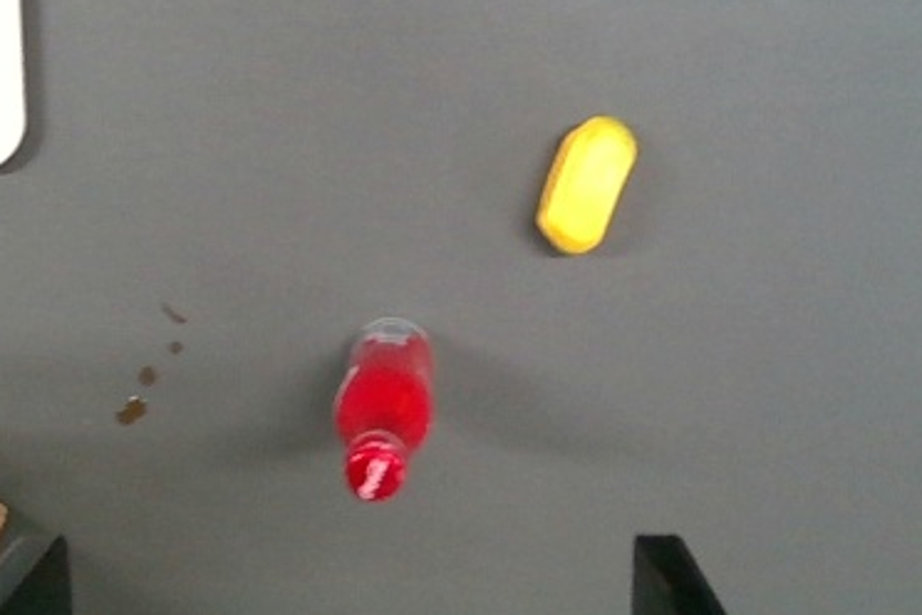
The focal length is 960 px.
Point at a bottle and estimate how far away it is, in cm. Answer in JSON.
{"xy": [385, 393], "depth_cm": 50.8}
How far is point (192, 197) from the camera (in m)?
0.612
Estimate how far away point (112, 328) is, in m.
0.628
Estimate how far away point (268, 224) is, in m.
0.614
